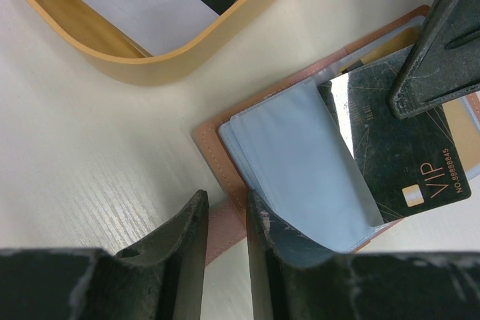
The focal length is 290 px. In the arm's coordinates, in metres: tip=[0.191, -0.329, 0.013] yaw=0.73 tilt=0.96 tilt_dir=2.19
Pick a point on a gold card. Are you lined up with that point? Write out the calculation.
Gold card: at (469, 134)
Where the gripper would land if it went straight down: (226, 196)
Error right in the image ≈ 0.134 m
Error up in the image ≈ 0.033 m
Image right, in the arm's axes = (cos(yaw), sin(yaw)) = (cos(0.73), sin(0.73)) = (0.745, 0.667)
Image up, in the arm's axes = (-sin(yaw), cos(yaw)) = (-0.667, 0.745)
Move = error right · image right + error up · image up = 0.134 · (0.745, 0.667) + 0.033 · (-0.667, 0.745) = (0.078, 0.114) m
New position = tip + move = (0.191, -0.329) + (0.078, 0.114) = (0.269, -0.215) m
Distance to move = √(0.078² + 0.114²) = 0.138 m
Lined up (within 0.02 m)? 0.138 ≥ 0.02, so no
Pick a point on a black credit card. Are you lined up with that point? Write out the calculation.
Black credit card: at (403, 154)
Where the gripper would land if it went straight down: (226, 196)
Error right in the image ≈ 0.093 m
Error up in the image ≈ 0.021 m
Image right, in the arm's axes = (cos(yaw), sin(yaw)) = (cos(0.73), sin(0.73)) = (0.745, 0.667)
Image up, in the arm's axes = (-sin(yaw), cos(yaw)) = (-0.667, 0.745)
Move = error right · image right + error up · image up = 0.093 · (0.745, 0.667) + 0.021 · (-0.667, 0.745) = (0.055, 0.078) m
New position = tip + move = (0.191, -0.329) + (0.055, 0.078) = (0.246, -0.251) m
Distance to move = √(0.055² + 0.078²) = 0.095 m
Lined up (within 0.02 m)? 0.095 ≥ 0.02, so no
